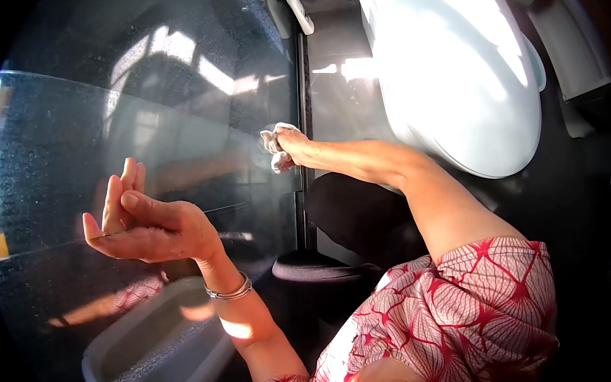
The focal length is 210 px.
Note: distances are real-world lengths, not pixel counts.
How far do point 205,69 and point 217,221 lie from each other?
0.622 metres

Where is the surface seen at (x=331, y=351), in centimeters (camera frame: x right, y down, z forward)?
(3.3, 20.4, 21.2)

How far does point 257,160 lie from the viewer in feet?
2.542

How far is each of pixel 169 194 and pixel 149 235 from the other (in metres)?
0.907

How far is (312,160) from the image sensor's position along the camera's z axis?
0.379 meters

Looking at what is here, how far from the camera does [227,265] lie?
8.94 inches

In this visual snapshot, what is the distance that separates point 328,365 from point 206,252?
19.4 cm

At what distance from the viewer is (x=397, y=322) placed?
154mm

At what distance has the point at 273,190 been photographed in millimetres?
775

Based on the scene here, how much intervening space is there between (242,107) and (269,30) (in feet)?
1.305

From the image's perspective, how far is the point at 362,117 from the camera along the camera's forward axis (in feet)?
2.136

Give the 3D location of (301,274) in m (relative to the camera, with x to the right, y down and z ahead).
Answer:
(-0.009, 0.184, 0.441)

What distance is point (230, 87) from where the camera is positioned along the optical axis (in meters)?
0.725

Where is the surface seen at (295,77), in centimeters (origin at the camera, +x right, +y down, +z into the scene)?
(-3.4, -40.0, 67.6)

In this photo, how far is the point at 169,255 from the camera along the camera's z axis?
0.482 ft

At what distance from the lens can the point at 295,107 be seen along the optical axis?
2.290ft

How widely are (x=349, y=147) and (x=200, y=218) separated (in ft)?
0.794

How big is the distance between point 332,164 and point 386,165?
0.341 ft
